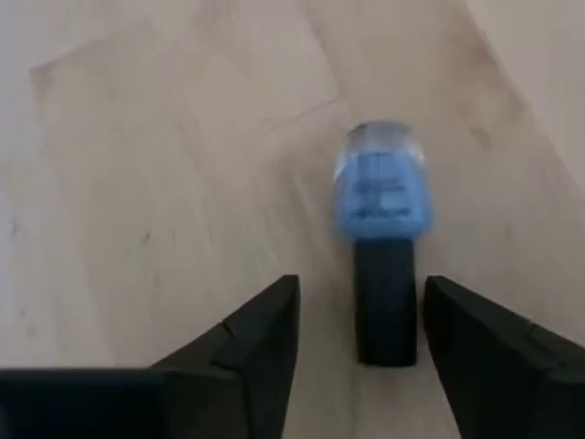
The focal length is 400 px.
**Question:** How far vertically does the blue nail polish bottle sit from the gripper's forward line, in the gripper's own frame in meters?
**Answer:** Jog 0.028 m up.

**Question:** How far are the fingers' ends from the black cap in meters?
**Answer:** Distance is 0.011 m.

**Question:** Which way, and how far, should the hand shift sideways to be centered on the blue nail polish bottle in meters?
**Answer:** That's 0.004 m to the right.

